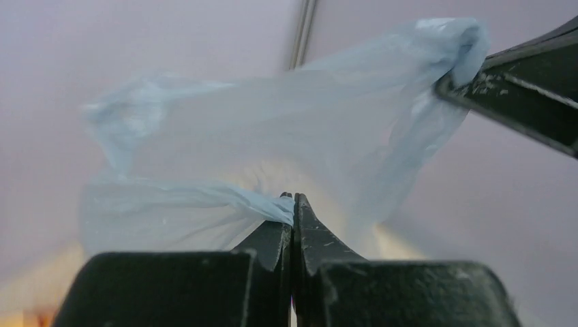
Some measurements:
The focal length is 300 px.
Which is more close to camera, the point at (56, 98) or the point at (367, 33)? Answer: The point at (56, 98)
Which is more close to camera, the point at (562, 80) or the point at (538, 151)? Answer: The point at (562, 80)
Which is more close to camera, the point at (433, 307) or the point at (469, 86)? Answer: The point at (433, 307)
